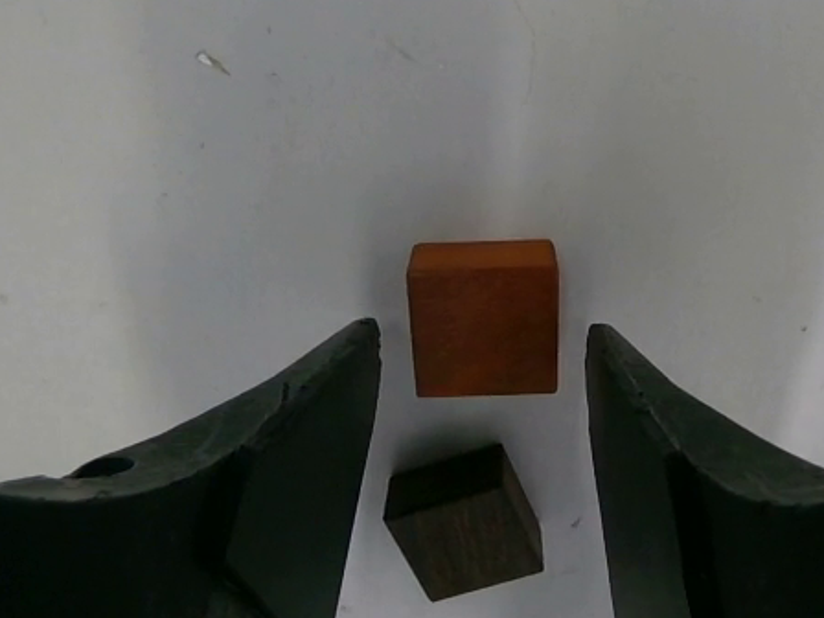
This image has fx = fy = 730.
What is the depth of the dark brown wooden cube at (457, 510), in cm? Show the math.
True size ≈ 3.2 cm
Endpoints: (442, 460), (481, 586)
Apparent size = √((481 - 442)² + (586 - 460)²) = 132 px
Depth = focal length × true size / apparent size = 730 × 3.2 / 132 = 17.7 cm
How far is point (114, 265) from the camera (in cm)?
15.3
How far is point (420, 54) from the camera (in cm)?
13.6
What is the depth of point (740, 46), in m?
0.137
